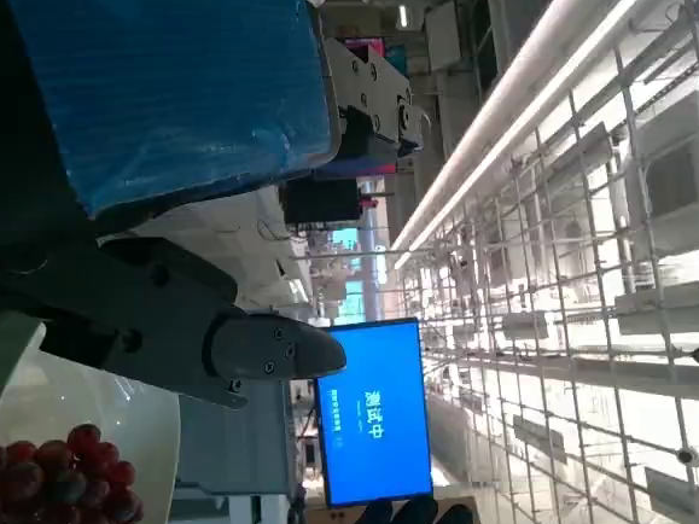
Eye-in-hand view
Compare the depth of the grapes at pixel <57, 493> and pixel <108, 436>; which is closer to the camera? grapes at pixel <57, 493>
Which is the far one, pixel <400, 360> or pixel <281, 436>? pixel <400, 360>
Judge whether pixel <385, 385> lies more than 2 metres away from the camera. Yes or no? no
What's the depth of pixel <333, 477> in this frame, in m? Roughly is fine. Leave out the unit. 1.3
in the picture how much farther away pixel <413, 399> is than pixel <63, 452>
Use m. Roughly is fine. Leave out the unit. 1.1
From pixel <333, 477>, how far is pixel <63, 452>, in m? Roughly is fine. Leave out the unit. 1.2
